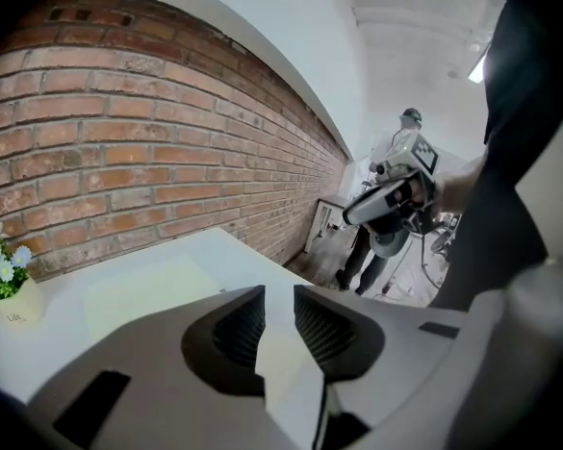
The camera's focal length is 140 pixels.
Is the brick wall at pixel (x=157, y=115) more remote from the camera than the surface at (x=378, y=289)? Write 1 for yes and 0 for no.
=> 0
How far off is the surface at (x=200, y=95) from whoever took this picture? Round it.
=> around 31 cm
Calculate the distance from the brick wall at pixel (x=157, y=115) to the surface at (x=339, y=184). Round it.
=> around 277 cm
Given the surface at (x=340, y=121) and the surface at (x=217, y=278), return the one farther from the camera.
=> the surface at (x=340, y=121)
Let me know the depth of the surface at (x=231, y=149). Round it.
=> around 49 cm
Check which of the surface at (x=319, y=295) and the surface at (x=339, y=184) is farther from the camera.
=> the surface at (x=339, y=184)
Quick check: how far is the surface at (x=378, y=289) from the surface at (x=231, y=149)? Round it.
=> around 204 cm
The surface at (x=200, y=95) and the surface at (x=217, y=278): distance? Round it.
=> around 53 cm
